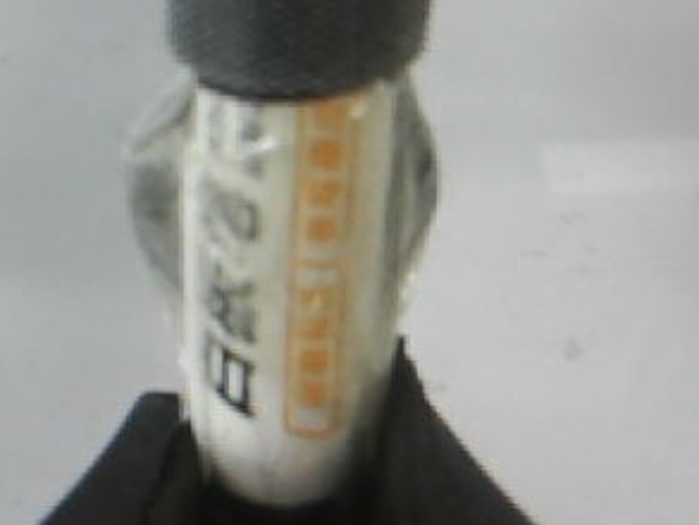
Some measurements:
Query: Give me the range from the camera to the spot at pixel (5, 383).
Result: 18.8 cm
Query: Give me the range from the camera to the spot at pixel (535, 261).
Result: 18.0 cm
Query: Give me the range from the camera to the spot at pixel (530, 449).
Result: 21.3 cm
Query: Give me the range from the camera to the spot at pixel (189, 445).
Result: 10.9 cm
Query: Give me the range from the camera to the spot at pixel (17, 244).
Result: 16.7 cm
Query: Give me the range from the camera to the spot at pixel (557, 499).
Result: 22.4 cm
